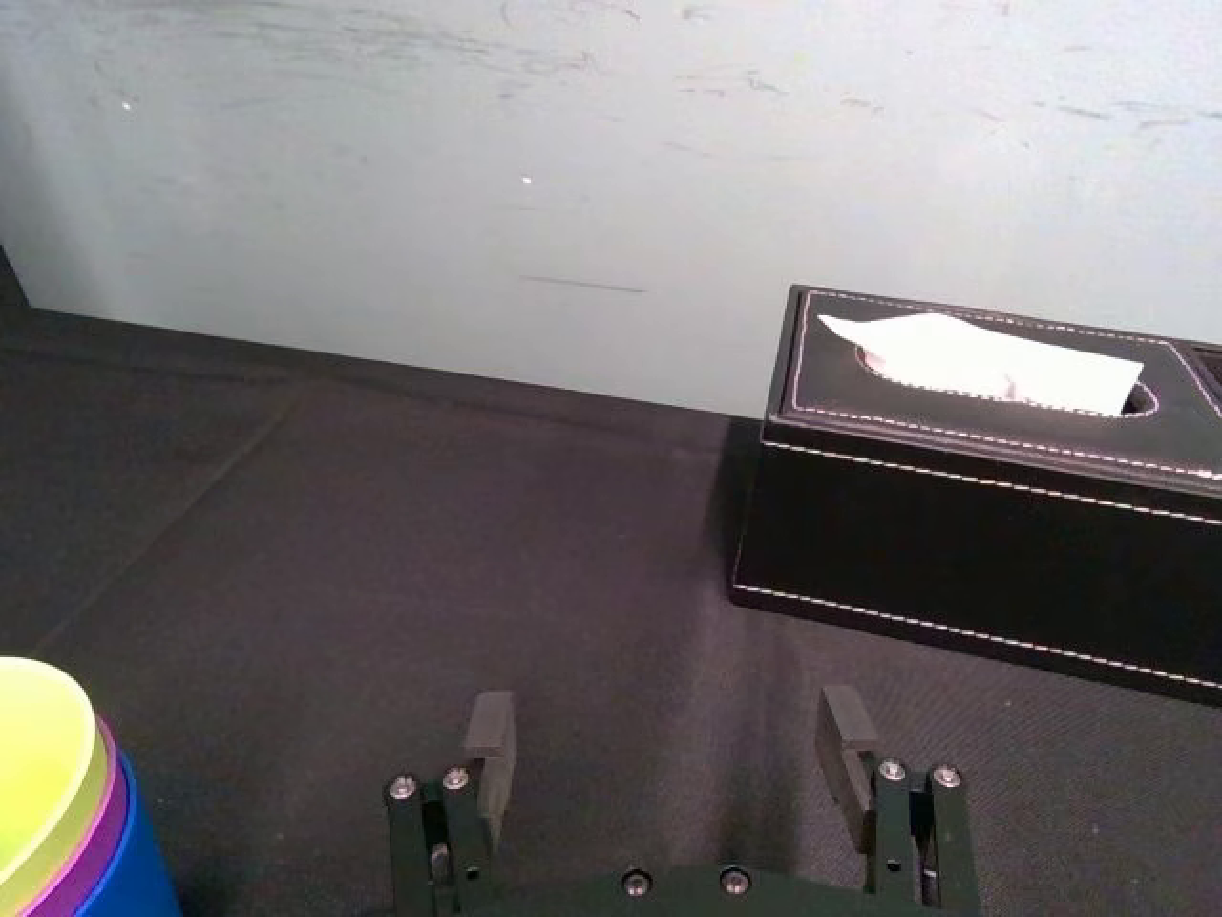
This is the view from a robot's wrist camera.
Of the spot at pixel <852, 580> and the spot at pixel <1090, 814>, the spot at pixel <852, 580> is higher.
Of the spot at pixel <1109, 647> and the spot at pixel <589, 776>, the spot at pixel <589, 776> is lower.
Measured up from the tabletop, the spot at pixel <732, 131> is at 9.9 cm.
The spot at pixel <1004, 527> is 6.8 cm above the tabletop.
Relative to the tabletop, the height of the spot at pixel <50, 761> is 9.7 cm.
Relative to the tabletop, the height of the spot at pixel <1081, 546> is 6.6 cm.
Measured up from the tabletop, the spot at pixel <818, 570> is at 2.9 cm.
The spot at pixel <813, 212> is 4.4 cm above the tabletop.
